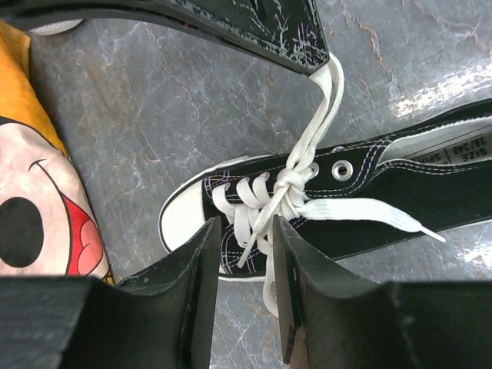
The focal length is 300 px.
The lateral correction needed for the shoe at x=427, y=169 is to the right.
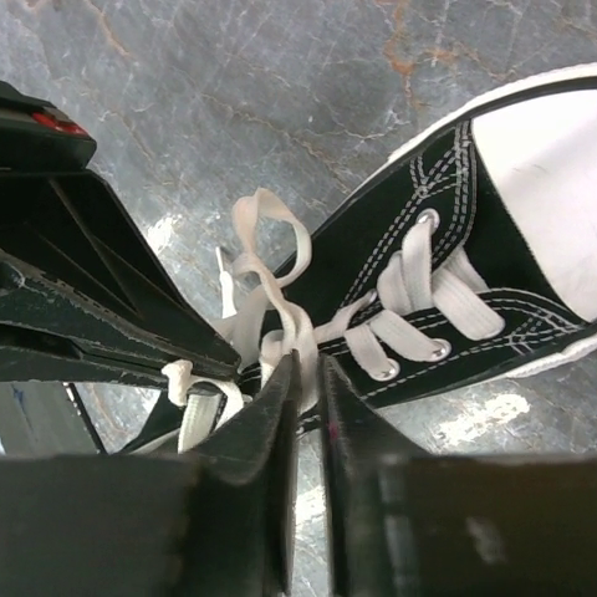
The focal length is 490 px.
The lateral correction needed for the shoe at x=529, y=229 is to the right.
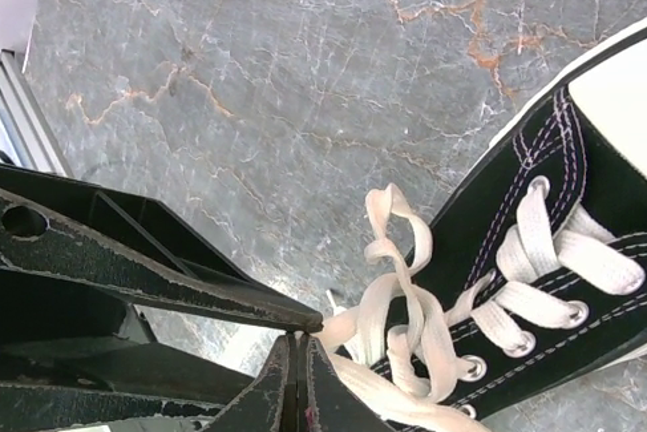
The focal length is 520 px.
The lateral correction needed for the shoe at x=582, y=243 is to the right.
